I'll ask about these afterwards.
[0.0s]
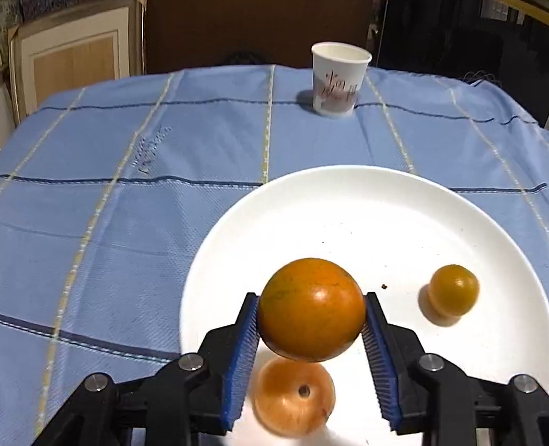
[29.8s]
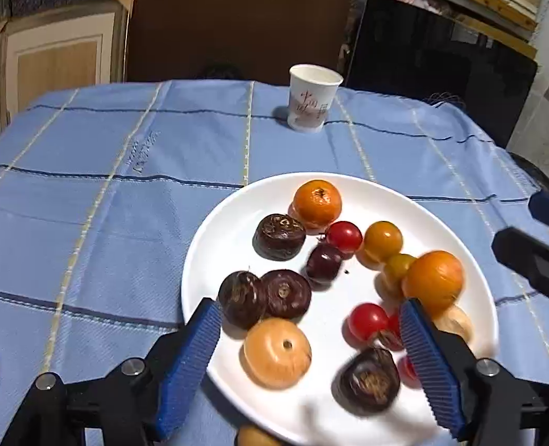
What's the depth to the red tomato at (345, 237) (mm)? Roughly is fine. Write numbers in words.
two hundred sixty-one millimetres
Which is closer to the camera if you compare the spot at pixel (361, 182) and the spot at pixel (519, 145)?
the spot at pixel (361, 182)
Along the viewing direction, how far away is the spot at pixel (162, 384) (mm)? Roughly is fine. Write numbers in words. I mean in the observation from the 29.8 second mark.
seventy-four millimetres
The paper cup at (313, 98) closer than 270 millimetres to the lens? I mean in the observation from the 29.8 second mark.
no
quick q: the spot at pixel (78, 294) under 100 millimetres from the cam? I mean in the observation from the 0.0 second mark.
no
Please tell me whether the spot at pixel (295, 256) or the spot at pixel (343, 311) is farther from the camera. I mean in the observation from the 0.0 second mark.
the spot at pixel (295, 256)
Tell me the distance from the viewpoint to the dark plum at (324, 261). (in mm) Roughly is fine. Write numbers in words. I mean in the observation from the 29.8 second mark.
two hundred forty-one millimetres
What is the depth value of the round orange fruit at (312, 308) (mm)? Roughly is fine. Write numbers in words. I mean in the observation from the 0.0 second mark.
ninety-six millimetres
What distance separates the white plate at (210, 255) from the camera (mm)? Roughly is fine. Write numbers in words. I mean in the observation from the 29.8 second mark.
two hundred thirty-six millimetres
